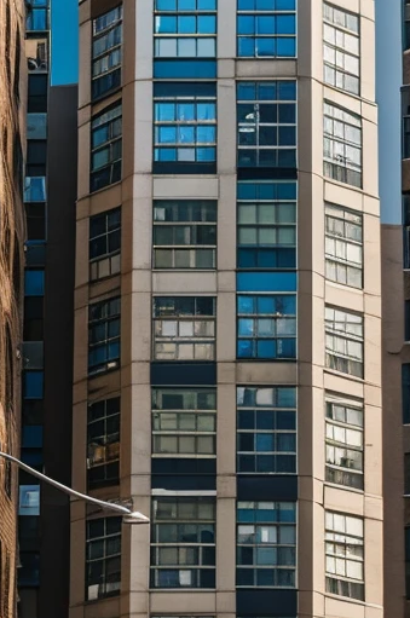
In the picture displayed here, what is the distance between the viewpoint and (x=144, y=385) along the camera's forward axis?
67813 millimetres

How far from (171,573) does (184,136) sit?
56.6 ft

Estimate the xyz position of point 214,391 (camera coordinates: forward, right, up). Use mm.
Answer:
(67758, 366, -3101)

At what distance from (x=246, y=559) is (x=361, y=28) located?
22.8 m

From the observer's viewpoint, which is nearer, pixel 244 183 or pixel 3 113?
pixel 3 113

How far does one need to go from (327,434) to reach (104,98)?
16.6 m

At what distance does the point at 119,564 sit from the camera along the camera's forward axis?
6657cm

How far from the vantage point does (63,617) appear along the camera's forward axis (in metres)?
78.7

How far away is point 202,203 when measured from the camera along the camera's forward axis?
2745 inches

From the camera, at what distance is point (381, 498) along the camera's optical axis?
69794 mm

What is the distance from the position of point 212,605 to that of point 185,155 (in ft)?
57.8

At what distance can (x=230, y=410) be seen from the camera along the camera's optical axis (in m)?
67.3

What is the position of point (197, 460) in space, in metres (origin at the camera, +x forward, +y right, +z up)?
(66.96, -0.27, -5.64)

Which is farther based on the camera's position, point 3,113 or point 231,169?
point 231,169

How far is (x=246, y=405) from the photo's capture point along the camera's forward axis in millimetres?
67546

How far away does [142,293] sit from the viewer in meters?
68.9

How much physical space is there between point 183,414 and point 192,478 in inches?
99.8

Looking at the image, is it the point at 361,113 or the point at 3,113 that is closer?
the point at 3,113

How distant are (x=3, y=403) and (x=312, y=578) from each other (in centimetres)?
1497

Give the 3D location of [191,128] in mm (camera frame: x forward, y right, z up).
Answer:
(70838, -522, 7029)

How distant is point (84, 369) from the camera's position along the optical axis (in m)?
70.6
